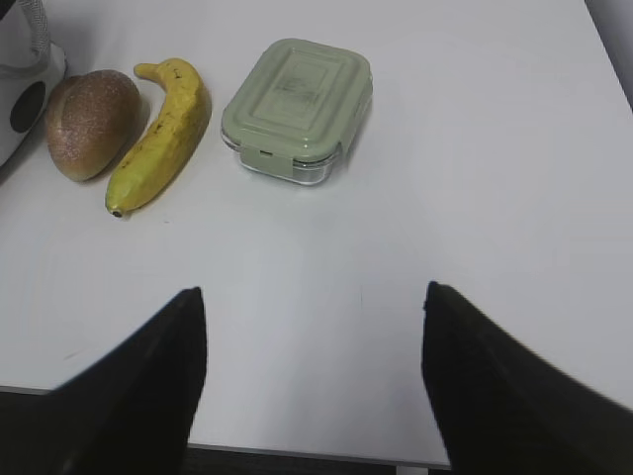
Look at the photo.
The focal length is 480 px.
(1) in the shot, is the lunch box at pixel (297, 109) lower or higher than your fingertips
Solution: Higher
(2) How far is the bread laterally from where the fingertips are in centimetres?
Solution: Left 17.5 cm
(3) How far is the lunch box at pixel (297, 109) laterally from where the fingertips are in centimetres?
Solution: Left 0.8 cm
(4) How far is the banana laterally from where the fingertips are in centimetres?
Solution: Left 12.4 cm
